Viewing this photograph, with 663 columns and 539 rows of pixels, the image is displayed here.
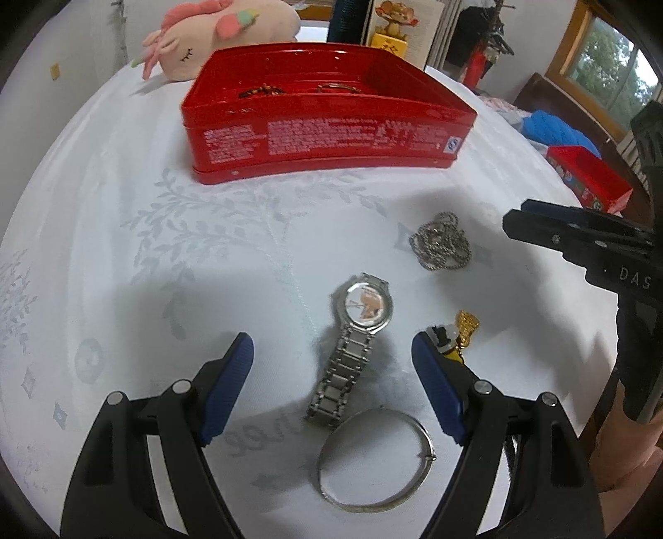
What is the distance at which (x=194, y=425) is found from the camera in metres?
0.059

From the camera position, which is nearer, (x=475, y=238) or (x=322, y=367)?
(x=322, y=367)

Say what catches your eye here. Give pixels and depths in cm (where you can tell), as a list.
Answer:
- gold charm [463,337]: 14.0 cm
- silver watch [352,353]: 11.4 cm
- red tin box [327,137]: 16.9 cm
- silver bangle [377,460]
- silver chain necklace [441,247]

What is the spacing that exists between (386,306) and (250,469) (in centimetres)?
11.6

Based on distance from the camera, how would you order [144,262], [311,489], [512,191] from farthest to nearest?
[512,191], [144,262], [311,489]

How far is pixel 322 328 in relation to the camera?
0.135 m

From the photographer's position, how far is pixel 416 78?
0.769 ft

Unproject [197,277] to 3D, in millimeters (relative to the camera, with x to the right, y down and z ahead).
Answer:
(-81, 3, 138)

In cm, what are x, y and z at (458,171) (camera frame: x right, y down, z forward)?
(13.1, -10.6, 22.8)

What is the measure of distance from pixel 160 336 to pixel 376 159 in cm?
20.6

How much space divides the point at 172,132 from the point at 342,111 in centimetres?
19.8

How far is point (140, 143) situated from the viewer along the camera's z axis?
0.197 meters

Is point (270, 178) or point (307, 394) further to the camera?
point (270, 178)

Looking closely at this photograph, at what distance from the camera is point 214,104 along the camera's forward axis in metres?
0.119

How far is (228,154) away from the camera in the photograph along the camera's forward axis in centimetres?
15.7

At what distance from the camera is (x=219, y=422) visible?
7.0 cm

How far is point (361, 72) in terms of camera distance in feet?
0.991

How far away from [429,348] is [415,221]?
0.111 metres
